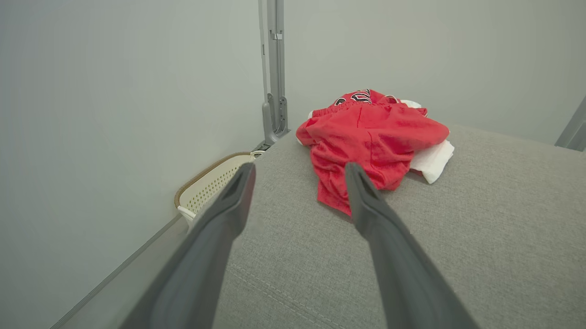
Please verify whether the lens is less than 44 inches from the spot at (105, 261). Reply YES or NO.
YES

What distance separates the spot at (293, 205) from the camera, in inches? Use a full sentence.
Seen from the camera, the spot at (293, 205) lies at a depth of 11.0 inches.

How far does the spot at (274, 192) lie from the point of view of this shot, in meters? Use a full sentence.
The estimated depth of the spot at (274, 192) from the camera is 0.302 meters.

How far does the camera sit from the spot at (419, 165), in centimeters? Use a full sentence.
The spot at (419, 165) sits 29.8 centimeters from the camera.

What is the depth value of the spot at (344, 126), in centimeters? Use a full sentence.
The range from the camera to the spot at (344, 126) is 27.8 centimeters.

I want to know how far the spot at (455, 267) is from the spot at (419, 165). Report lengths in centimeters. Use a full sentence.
Between the spot at (455, 267) and the spot at (419, 165), the distance is 13.2 centimeters.

